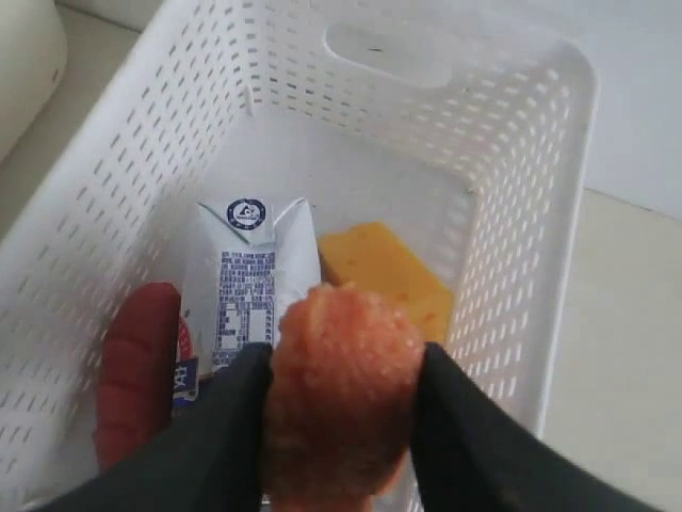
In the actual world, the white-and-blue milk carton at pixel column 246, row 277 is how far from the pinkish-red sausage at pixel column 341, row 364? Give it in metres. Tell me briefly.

roughly 0.09 m

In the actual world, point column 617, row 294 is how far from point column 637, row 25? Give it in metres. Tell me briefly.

roughly 0.12 m

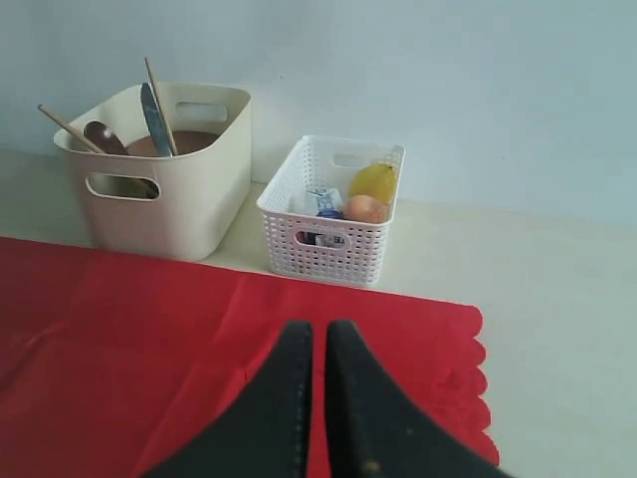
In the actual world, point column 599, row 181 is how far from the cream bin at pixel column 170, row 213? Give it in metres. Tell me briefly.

roughly 0.53 m

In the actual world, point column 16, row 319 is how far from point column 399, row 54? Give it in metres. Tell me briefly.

roughly 0.51 m

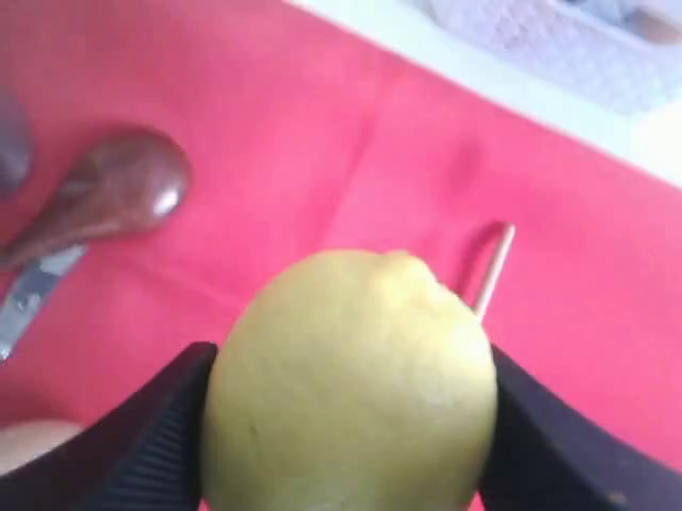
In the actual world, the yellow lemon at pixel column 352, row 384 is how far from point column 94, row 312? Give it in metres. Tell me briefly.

roughly 0.17 m

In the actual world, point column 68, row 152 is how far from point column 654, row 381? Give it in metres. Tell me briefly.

roughly 0.28 m

